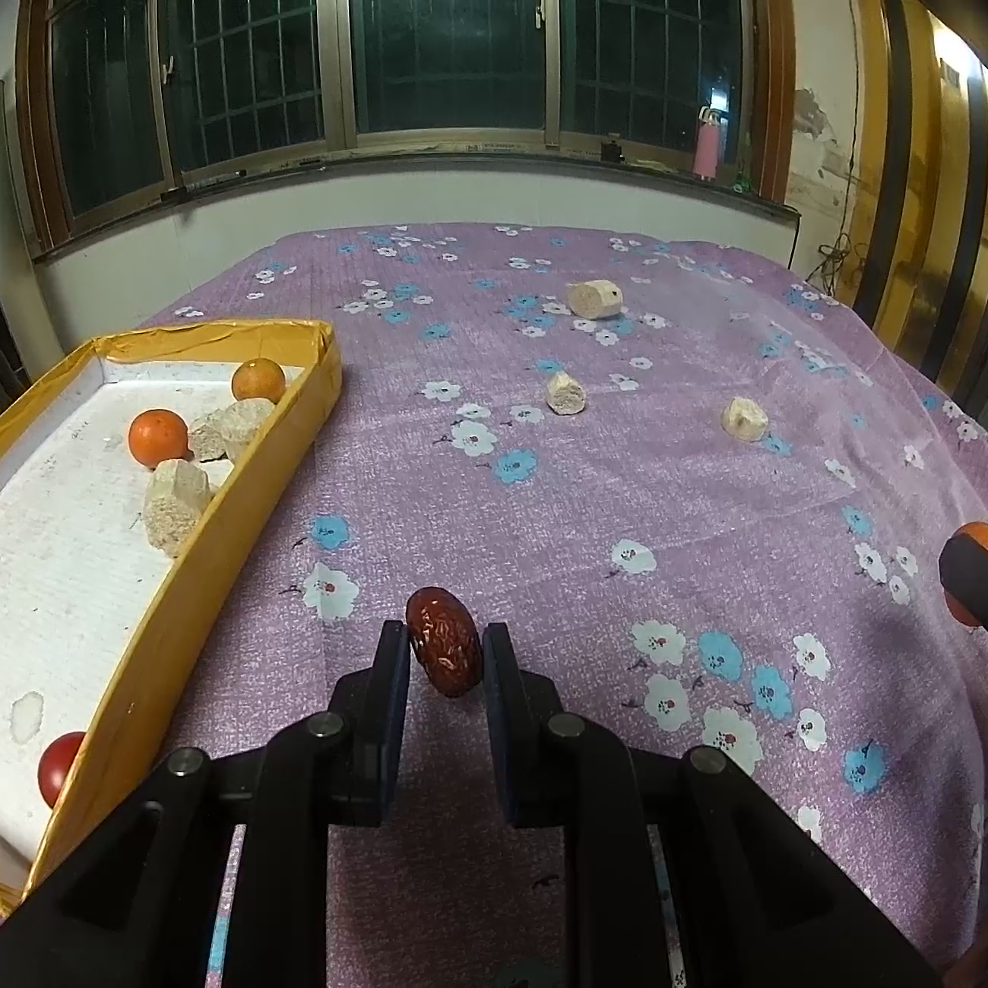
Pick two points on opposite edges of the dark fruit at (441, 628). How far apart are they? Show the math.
Real size ≈ 3.0 cm
Edge pixels: (429, 586), (461, 694)
Size in the image = √((461 − 429)² + (694 − 586)²) = 113 px
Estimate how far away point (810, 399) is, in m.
0.24
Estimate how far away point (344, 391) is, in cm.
26.8
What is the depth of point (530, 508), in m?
0.20
